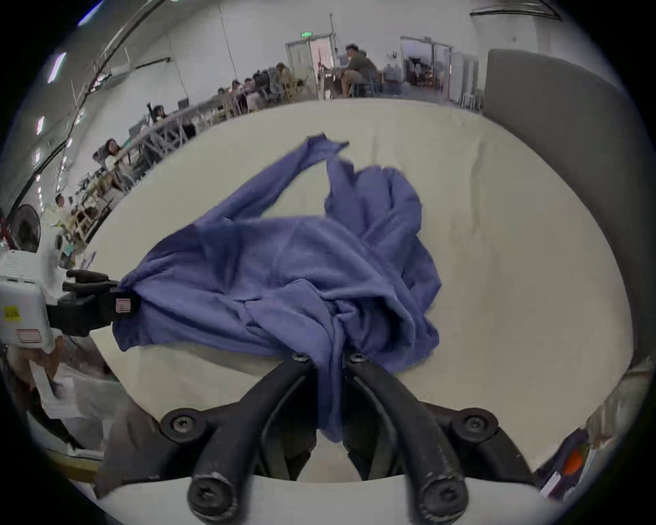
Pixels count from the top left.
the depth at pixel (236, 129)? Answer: Roughly 73.1 cm from the viewpoint.
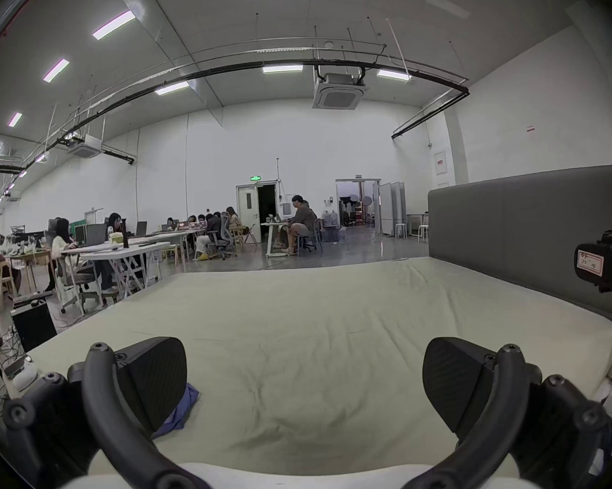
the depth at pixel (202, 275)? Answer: Roughly 137.9 cm from the viewpoint.
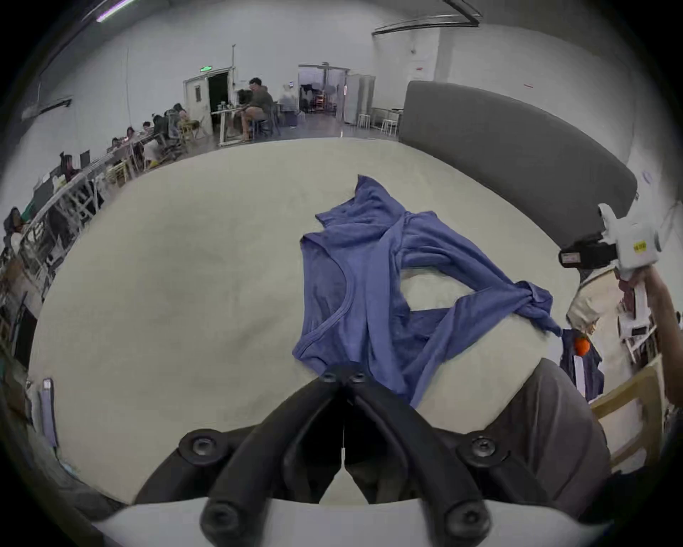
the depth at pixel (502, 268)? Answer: Roughly 38.5 cm from the viewpoint.
